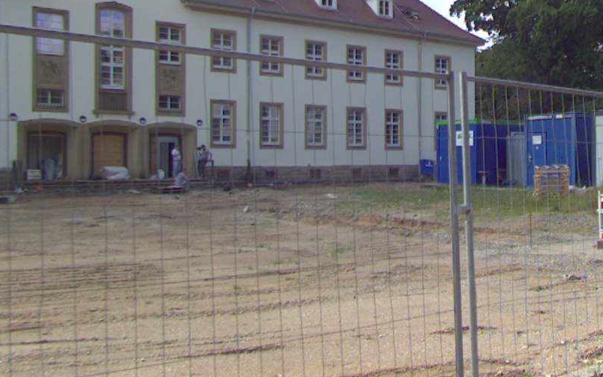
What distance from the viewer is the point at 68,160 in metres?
37.6

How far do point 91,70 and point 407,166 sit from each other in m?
20.3

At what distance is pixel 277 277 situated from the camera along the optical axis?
12.6m

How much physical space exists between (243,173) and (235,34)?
24.3 ft

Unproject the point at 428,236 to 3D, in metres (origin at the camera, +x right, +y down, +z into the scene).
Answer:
(3.04, 1.11, 17.62)

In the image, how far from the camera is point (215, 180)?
4108cm

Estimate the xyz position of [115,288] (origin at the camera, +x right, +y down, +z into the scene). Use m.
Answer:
(-2.75, 1.45, 11.86)

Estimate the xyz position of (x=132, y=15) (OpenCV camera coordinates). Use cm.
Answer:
(-833, -843, 3859)

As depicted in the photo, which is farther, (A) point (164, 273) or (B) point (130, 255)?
(B) point (130, 255)

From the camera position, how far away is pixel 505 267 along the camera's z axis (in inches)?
499

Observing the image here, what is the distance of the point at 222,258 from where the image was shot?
1485 centimetres

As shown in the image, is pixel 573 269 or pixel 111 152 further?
pixel 111 152

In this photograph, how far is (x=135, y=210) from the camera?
27314mm

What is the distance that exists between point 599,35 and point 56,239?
55.3 m

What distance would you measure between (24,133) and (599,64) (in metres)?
45.0

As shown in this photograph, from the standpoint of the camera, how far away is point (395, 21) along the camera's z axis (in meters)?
47.5

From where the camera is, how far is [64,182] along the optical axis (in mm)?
35893

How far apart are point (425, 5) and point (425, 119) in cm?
877

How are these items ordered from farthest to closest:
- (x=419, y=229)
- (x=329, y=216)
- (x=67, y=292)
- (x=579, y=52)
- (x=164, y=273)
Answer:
(x=579, y=52) → (x=329, y=216) → (x=419, y=229) → (x=164, y=273) → (x=67, y=292)

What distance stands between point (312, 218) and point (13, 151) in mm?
18979

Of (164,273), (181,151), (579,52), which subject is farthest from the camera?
(579,52)

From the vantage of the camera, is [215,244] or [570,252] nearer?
[570,252]

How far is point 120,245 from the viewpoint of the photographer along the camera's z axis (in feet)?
57.5
